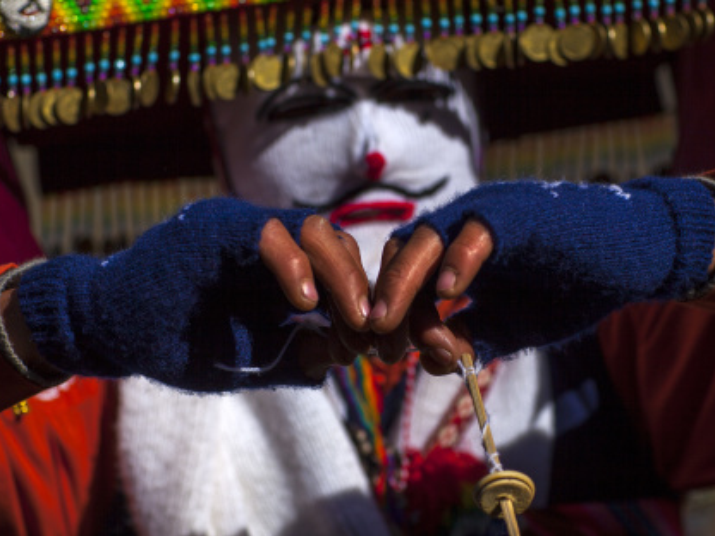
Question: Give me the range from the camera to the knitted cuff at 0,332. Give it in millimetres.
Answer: 832 mm

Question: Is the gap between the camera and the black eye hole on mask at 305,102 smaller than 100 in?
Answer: yes

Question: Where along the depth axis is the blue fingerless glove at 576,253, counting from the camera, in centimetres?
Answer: 79.8 cm

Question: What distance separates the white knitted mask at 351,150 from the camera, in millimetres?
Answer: 1067 mm

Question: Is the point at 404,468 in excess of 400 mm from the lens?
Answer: yes

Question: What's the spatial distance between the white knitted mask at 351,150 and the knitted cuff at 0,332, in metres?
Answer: 0.316 m

